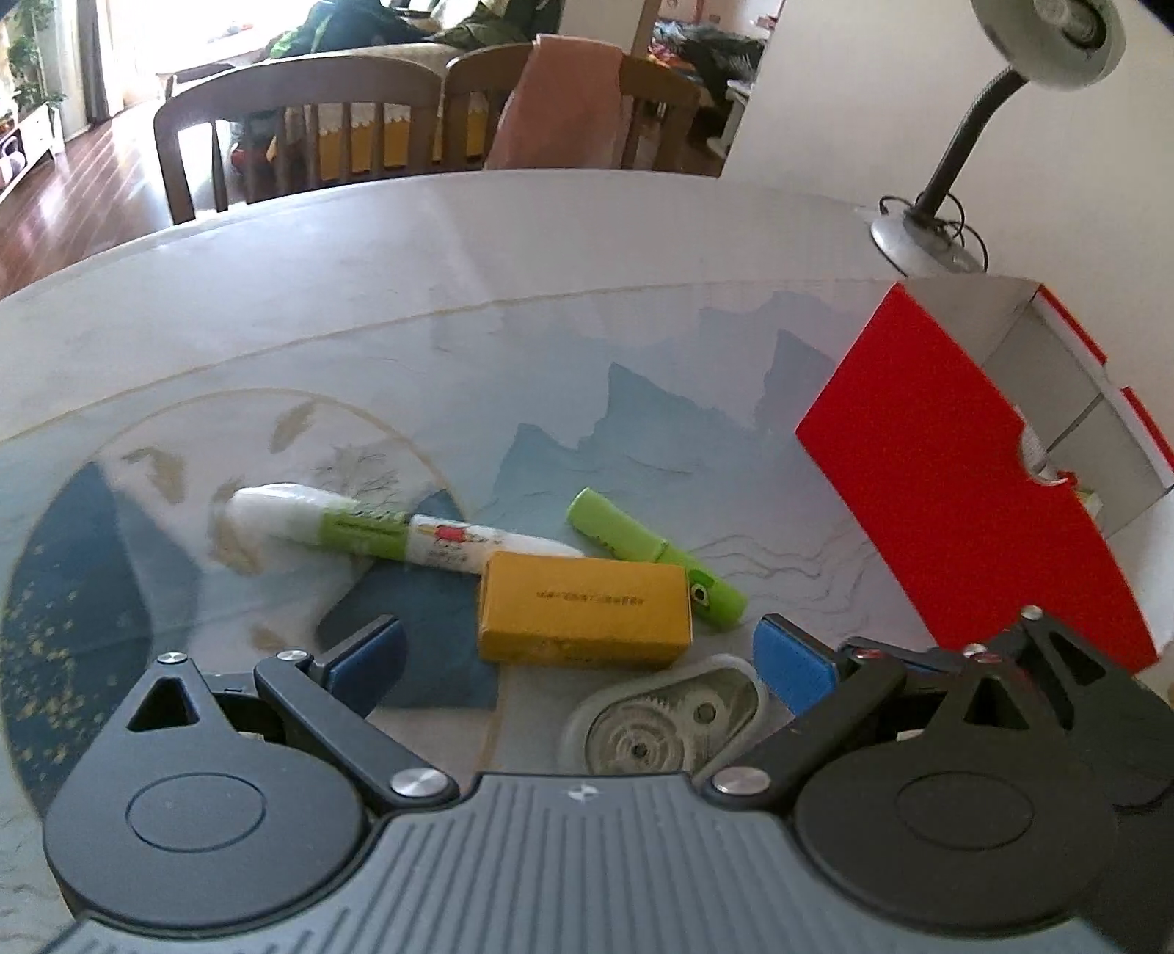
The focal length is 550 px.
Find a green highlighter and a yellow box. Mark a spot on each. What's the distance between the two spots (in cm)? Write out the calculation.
Green highlighter: at (593, 514), depth ≈ 21.7 cm
Yellow box: at (548, 610), depth ≈ 17.3 cm
Offset across the image ≈ 3.3 cm
Depth offset = 21.7 − 17.3 = 4.4 cm
Distance = √(offset across the image² + depth offset²) = √(3.3² + 4.4²) = 5.5 cm
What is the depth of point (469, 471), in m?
0.235
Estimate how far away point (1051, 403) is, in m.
0.330
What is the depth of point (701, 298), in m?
0.345
